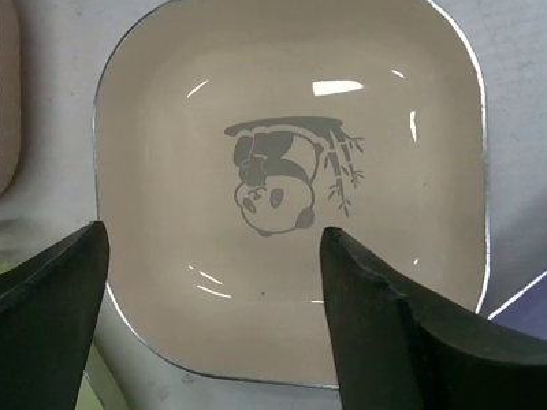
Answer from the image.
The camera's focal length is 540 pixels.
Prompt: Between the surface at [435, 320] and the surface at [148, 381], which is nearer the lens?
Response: the surface at [435, 320]

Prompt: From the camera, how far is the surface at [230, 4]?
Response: 19.6 centimetres

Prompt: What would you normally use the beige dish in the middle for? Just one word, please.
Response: Serving

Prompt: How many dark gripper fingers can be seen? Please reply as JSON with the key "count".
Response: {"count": 2}

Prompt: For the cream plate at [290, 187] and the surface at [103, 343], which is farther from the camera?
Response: the surface at [103, 343]

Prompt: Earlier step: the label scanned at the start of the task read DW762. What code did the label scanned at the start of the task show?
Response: The scanned label read DW762.

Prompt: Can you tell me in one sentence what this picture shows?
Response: Two dark gripper fingers reach over a beige, rounded-square dish with a grey panda and bamboo design, with parts of other objects around the edges.

